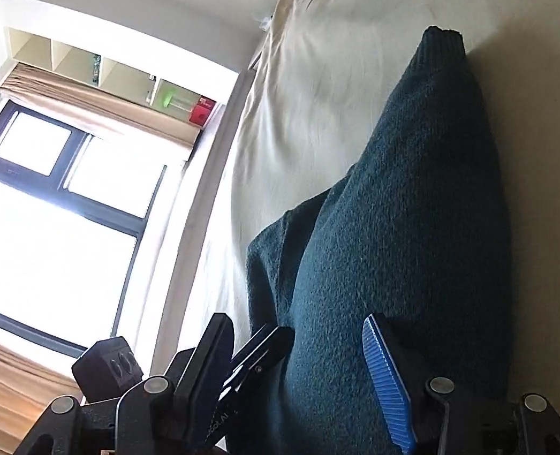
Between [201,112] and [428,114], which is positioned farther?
[201,112]

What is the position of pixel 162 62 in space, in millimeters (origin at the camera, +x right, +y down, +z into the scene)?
(-710, -987, 1718)

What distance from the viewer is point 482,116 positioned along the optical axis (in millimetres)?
145

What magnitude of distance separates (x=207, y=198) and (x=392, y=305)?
1.35 m

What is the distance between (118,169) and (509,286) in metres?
2.52

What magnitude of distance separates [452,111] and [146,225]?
2316mm

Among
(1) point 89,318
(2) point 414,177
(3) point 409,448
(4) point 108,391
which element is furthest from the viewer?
(1) point 89,318

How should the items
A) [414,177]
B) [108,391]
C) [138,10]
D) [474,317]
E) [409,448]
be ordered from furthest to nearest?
[138,10] → [108,391] → [414,177] → [474,317] → [409,448]

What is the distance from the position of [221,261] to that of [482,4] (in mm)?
464

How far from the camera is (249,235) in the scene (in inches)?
16.80

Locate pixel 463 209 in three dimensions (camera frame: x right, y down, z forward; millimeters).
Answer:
(77, -8, 124)

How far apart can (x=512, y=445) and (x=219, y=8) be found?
7.080 ft

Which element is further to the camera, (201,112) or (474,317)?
(201,112)

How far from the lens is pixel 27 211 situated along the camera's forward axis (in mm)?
1859

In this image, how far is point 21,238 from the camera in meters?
1.81

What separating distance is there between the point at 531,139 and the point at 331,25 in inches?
17.53

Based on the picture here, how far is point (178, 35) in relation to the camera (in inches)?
63.18

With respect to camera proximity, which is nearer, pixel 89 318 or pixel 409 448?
pixel 409 448

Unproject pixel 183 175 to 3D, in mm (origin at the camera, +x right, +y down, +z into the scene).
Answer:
(-685, -371, 2261)

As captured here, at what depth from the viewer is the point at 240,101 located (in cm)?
162.9

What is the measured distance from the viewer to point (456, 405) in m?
0.06

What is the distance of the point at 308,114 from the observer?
406 mm

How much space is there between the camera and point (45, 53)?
5.833 feet
